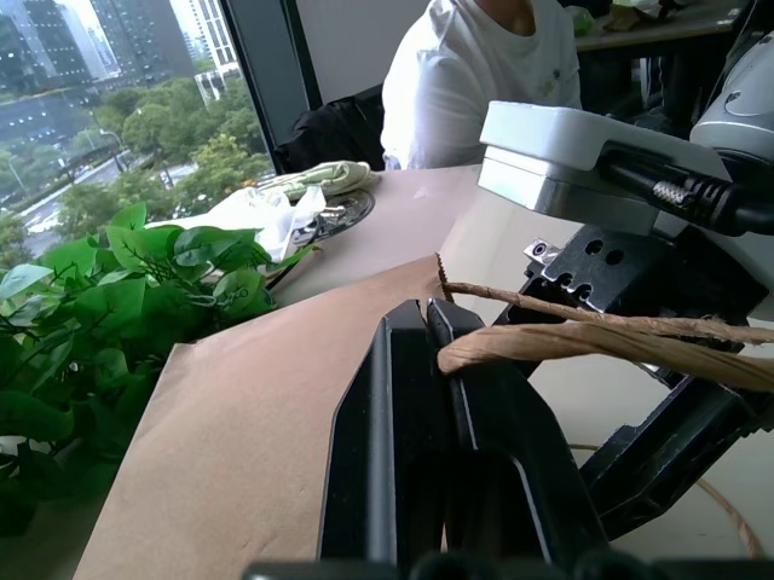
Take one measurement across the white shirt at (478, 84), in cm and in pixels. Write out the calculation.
Physical span ≈ 37.5 cm
Edge pixels: (383, 84), (578, 84)
Span in the image = 578 − 383 = 195 px
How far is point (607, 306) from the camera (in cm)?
12.8
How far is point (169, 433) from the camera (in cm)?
17.5
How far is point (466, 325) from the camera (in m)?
0.08
